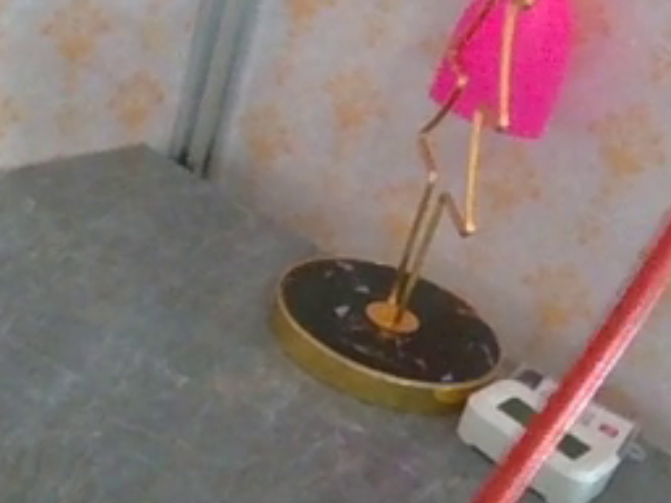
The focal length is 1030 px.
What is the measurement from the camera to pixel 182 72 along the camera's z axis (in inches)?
33.94

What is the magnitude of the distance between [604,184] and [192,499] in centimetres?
37.2

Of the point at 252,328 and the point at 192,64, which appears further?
the point at 192,64

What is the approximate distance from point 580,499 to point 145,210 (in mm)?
370

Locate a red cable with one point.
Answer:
(606, 344)

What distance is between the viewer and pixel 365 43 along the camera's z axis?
79.7 cm

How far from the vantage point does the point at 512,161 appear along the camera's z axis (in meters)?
0.746

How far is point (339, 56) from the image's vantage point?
81.3cm

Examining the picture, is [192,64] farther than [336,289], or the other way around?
[192,64]

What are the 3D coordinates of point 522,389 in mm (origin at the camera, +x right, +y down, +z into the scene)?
(116, 85, 628)

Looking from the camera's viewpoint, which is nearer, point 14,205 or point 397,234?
point 14,205

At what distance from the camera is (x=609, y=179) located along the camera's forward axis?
708mm

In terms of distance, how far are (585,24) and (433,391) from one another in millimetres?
272

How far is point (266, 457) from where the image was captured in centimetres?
53.9

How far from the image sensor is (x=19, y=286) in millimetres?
616

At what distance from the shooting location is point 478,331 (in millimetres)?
690

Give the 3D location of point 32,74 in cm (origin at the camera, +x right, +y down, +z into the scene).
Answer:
(-21.1, -12.2, 74.1)

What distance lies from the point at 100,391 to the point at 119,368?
2.7 centimetres
